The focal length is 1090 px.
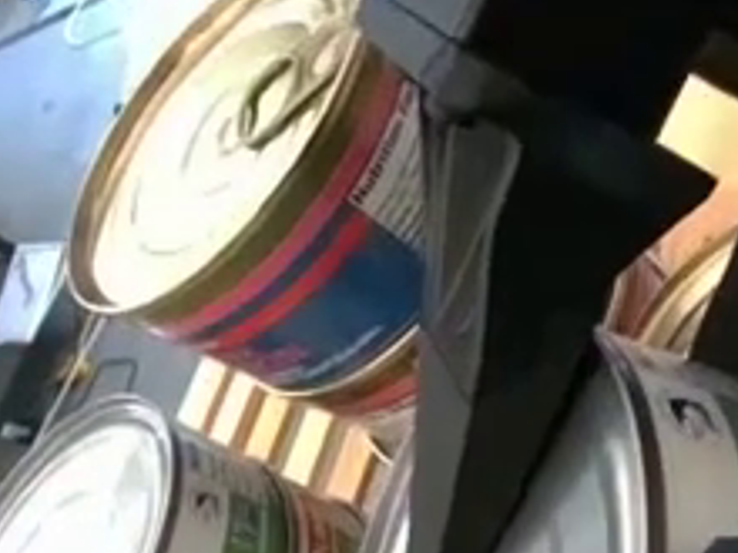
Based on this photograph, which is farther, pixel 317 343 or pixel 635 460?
pixel 317 343

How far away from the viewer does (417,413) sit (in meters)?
0.141

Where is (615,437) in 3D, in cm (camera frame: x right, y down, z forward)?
(2.8, 1.8, 12.2)

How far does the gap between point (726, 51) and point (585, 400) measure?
1.74 inches

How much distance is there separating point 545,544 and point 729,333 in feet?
0.173

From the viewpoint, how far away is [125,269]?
221 millimetres

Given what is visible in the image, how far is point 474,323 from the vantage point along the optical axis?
0.126 m

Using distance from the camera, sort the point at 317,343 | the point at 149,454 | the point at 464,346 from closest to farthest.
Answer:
the point at 464,346
the point at 317,343
the point at 149,454

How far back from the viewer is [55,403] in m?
3.095

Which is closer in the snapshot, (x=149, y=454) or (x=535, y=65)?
(x=535, y=65)

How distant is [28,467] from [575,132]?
0.678 feet

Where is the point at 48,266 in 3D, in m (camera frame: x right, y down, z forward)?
(-0.809, -0.012, 3.167)

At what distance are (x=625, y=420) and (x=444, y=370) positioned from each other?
0.024 metres

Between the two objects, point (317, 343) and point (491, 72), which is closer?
point (491, 72)

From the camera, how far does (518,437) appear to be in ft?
0.426

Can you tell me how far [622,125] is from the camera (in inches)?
4.33

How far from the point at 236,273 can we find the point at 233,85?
45 mm

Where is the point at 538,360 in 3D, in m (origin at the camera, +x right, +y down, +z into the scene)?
(0.020, 0.010, 0.126)

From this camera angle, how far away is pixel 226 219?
203 millimetres

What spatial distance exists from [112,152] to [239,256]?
2.66 inches

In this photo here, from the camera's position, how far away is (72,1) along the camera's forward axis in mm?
4517

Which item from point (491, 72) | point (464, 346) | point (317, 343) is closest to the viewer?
point (491, 72)

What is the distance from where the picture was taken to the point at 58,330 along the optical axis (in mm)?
3111
